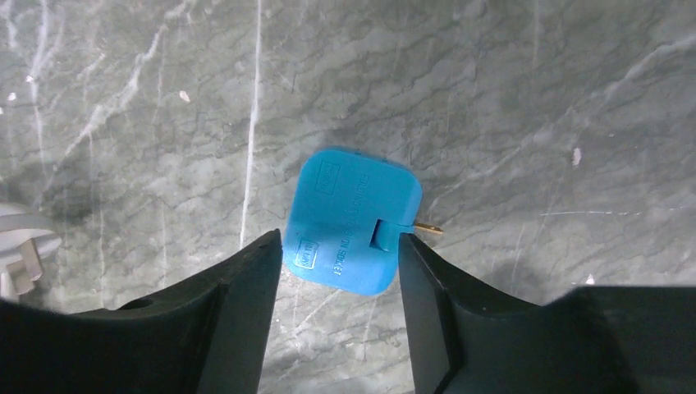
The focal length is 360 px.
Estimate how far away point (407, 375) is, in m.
0.203
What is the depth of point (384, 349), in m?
0.199
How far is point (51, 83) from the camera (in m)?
0.169
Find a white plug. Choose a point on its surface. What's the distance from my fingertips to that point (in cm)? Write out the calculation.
Where the fingertips would meet: at (340, 240), depth ~ 14.9 cm
White plug: at (29, 240), depth ~ 15.5 cm
Forward = object depth - fingertip depth = 15.5 - 14.9 = 0.6 cm
Right of the fingertips ~ -13.7 cm
Down from the fingertips ~ 0.1 cm
Straight-line distance = sqrt(forward**2 + right**2 + down**2) = sqrt(0.6**2 + (-13.7)**2 + 0.1**2) = 13.7 cm
